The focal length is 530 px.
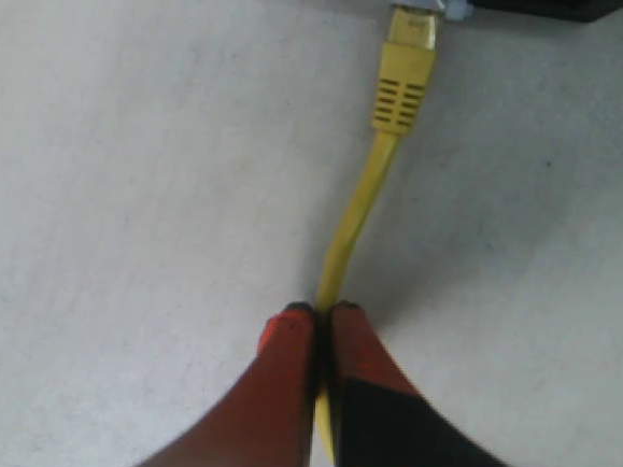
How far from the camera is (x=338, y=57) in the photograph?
0.403ft

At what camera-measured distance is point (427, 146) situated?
125 millimetres

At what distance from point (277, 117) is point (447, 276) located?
0.056m

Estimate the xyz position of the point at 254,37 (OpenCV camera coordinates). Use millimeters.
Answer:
(-13, -46, 123)

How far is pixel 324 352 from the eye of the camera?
4.38 inches

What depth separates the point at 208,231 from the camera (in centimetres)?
13.1

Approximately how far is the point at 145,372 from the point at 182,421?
0.050ft

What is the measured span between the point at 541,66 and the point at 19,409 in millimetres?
153

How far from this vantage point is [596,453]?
135 millimetres

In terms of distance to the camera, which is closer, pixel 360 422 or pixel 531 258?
pixel 360 422

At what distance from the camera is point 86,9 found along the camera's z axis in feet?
0.407

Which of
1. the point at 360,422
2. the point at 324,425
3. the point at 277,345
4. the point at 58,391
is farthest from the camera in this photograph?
the point at 58,391

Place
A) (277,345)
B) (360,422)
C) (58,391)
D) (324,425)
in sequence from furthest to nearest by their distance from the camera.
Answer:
1. (58,391)
2. (324,425)
3. (277,345)
4. (360,422)

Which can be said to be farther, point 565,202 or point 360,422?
point 565,202

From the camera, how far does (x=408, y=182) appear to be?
0.415 ft

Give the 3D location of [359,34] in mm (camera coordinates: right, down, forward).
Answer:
(11, -47, 122)

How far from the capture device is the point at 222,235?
131 mm

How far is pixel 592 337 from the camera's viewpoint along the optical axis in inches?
5.13

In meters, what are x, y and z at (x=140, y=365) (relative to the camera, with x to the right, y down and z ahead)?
(-0.043, 0.033, 0.137)

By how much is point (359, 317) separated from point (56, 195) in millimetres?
80

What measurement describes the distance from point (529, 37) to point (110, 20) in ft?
0.323

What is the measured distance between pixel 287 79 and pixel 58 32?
0.182 feet

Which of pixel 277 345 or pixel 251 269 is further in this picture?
pixel 251 269
